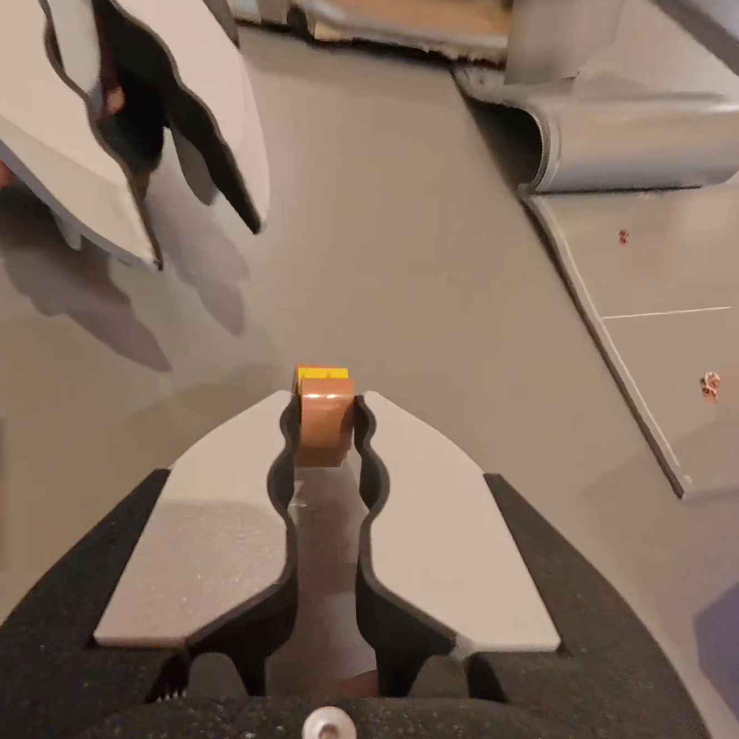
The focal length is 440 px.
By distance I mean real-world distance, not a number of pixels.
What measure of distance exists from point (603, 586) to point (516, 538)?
1.5 cm

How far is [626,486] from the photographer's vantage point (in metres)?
0.20

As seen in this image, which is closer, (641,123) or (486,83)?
(641,123)

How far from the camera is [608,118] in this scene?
28.4 cm

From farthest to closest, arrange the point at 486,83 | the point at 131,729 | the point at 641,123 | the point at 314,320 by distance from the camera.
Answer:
1. the point at 486,83
2. the point at 641,123
3. the point at 314,320
4. the point at 131,729

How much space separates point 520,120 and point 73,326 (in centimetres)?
31.6

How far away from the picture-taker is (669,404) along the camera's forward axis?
22.6cm

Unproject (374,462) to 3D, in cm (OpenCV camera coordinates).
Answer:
(0.1, 2.1, 9.7)

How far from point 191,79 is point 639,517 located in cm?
22.8

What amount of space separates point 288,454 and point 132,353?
0.13 meters

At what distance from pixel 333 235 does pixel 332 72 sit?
0.16 m

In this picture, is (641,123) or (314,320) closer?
(314,320)

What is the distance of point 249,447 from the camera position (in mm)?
97

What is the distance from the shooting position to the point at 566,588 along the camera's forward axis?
0.07 m

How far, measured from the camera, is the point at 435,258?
25.6 centimetres

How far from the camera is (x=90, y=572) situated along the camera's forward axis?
2.51 inches

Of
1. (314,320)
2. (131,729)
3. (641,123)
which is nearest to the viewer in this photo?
(131,729)

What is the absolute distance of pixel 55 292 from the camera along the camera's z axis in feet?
0.65

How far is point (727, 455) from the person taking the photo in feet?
0.70

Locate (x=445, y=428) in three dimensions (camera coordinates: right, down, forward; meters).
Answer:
(0.032, 0.028, 0.198)

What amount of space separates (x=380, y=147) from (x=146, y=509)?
0.28 meters

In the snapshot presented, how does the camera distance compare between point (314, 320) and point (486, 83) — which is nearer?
point (314, 320)

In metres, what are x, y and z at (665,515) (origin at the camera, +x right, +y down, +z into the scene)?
(0.124, 0.064, 0.194)
